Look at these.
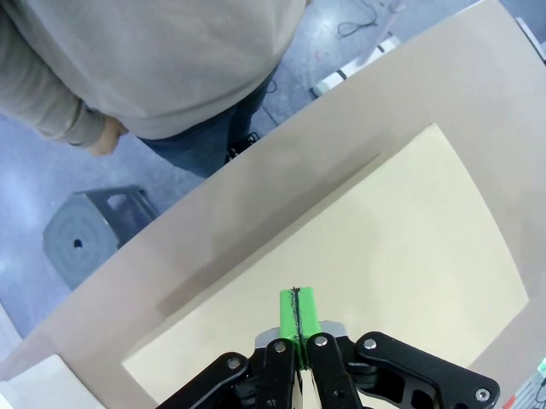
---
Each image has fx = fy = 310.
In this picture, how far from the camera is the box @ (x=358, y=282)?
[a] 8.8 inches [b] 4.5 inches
[a] 8.8 inches

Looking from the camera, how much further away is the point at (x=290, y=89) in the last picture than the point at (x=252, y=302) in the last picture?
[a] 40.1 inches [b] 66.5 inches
[a] 40.1 inches

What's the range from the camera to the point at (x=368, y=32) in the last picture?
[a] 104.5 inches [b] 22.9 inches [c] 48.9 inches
[c] 48.9 inches

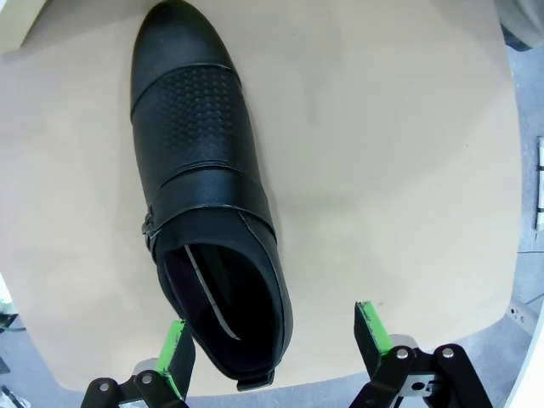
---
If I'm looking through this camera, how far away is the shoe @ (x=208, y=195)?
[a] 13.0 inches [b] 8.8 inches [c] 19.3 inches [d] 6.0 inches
[d] 6.0 inches

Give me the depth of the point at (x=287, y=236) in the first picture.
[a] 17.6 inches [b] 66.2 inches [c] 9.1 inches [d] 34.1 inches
[c] 9.1 inches

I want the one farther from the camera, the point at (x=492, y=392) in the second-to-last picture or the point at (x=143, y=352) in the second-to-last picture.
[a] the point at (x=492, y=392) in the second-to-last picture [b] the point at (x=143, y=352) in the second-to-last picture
[b] the point at (x=143, y=352) in the second-to-last picture

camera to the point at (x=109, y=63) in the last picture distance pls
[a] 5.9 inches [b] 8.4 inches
[b] 8.4 inches

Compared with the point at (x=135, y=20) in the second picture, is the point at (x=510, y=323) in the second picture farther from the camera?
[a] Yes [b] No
[a] Yes

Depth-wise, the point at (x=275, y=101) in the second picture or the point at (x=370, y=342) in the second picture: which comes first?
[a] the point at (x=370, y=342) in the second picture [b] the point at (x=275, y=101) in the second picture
[a] the point at (x=370, y=342) in the second picture

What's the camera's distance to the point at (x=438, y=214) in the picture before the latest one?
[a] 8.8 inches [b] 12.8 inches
[a] 8.8 inches

